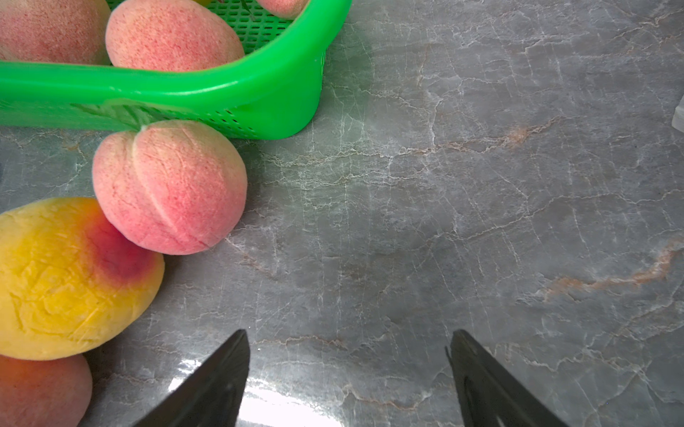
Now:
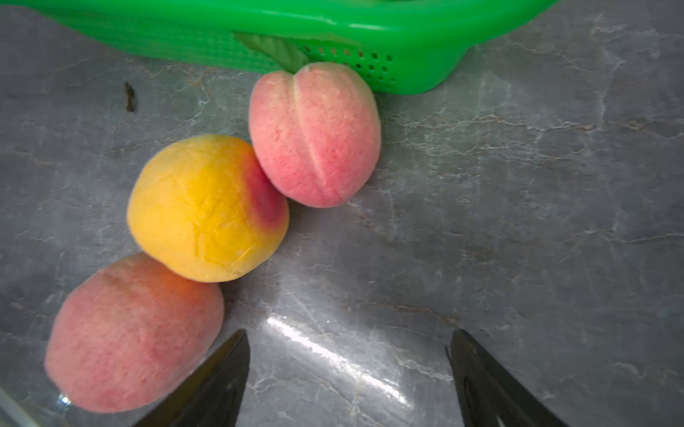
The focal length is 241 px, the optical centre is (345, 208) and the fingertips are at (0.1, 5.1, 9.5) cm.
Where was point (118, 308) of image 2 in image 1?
out of view
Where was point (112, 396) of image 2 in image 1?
out of view
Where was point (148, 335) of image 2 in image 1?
out of view
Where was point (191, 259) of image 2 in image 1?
[14, 335]
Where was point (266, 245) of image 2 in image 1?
[122, 302]
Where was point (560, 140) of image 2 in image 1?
[406, 163]
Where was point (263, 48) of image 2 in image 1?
[105, 113]
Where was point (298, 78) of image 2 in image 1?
[138, 136]
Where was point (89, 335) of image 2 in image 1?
out of view
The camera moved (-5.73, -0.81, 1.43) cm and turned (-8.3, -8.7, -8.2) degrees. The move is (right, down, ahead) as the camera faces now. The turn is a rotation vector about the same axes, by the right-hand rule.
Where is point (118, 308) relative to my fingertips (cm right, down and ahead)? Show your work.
In image 1: out of view, so can't triangulate
Depth by eye ≈ 12.0 cm
Right of the camera ≈ -11.4 cm
Down from the camera ≈ 4.6 cm
From the fingertips = (right, down, depth) − fingertips = (-11.4, 4.6, 12.0) − (0.1, 5.1, 9.5) = (-11.5, -0.5, 2.5) cm
If I closed now, would that point be between the fingertips? no
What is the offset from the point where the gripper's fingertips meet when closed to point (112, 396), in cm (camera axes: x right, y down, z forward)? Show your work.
In image 1: out of view, so can't triangulate
Depth by eye ≈ 11.7 cm
Right of the camera ≈ -11.4 cm
Down from the camera ≈ 8.5 cm
From the fingertips = (right, down, depth) − fingertips = (-11.4, 8.5, 11.7) − (0.1, 5.1, 9.5) = (-11.5, 3.4, 2.2) cm
If I closed now, would that point be between the fingertips? no
